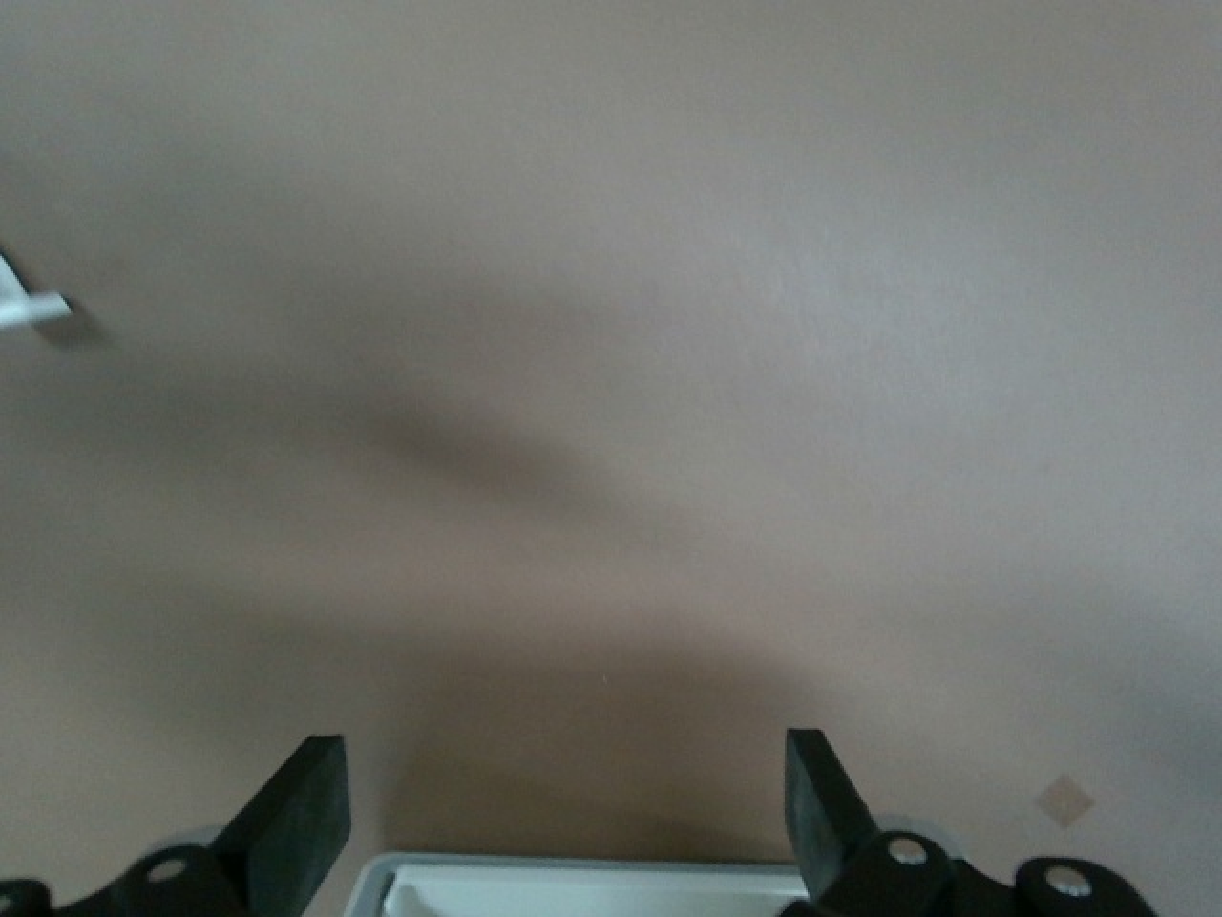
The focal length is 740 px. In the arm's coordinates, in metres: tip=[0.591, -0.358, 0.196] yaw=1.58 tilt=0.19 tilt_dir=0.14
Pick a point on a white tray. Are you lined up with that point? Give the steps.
White tray: pixel (401, 883)
Where the gripper would land: (584, 480)
Gap right in the image ≈ -0.104 m
Gap up in the image ≈ -0.213 m
Image right, in the arm's axes = (cos(yaw), sin(yaw)) = (cos(1.58), sin(1.58)) = (-0.009, 1.000)
Image up, in the arm's axes = (-sin(yaw), cos(yaw)) = (-1.000, -0.009)
Move = gap right * image right + gap up * image up = -0.104 * (-0.009, 1.000) + (-0.213) * (-1.000, -0.009) = (0.214, -0.102) m
Target = tip + move = (0.591, -0.358) + (0.214, -0.102) = (0.805, -0.460) m
Length of the move = sqrt(0.214^2 + (-0.102)^2) = 0.237 m
Lined up (within 0.02 m)? 0.237 >= 0.02, so no
